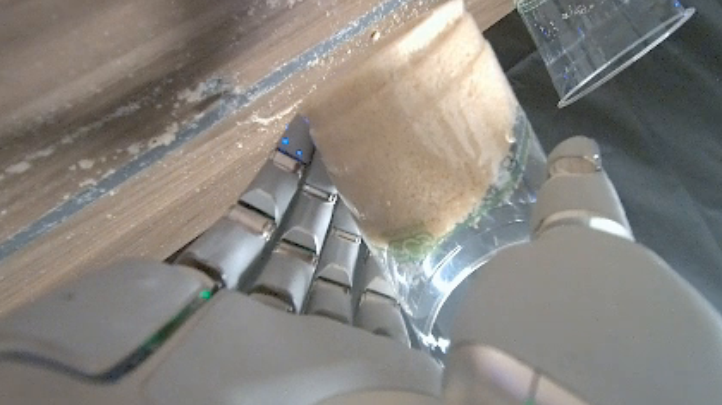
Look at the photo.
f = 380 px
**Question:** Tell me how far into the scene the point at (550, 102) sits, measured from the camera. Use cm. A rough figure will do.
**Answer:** About 61 centimetres.

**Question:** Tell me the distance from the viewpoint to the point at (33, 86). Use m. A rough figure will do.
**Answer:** About 0.12 metres.

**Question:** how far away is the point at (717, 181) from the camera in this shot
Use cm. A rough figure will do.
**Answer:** About 65 centimetres.

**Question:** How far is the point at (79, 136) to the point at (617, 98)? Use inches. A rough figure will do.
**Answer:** About 29 inches.

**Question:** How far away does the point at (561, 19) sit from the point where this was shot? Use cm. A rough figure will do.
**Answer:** About 27 centimetres.

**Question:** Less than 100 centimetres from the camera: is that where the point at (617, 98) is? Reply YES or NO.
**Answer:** YES.

